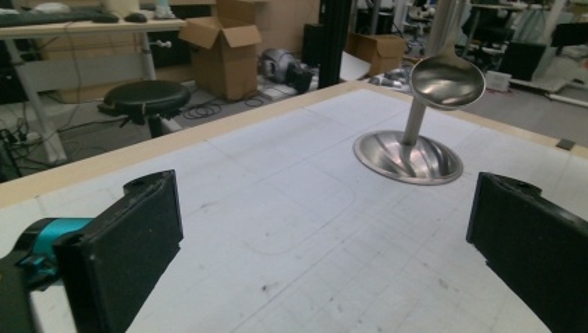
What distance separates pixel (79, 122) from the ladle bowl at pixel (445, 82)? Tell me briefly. Taking depth into account, pixel (79, 122) and the ladle bowl at pixel (445, 82) are 220.5 centimeters apart.
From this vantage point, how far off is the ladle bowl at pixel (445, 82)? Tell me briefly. The camera is separated from the ladle bowl at pixel (445, 82) by 36.0 centimeters.
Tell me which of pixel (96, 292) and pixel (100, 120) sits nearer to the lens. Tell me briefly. Between pixel (96, 292) and pixel (100, 120), the one more in the foreground is pixel (96, 292).
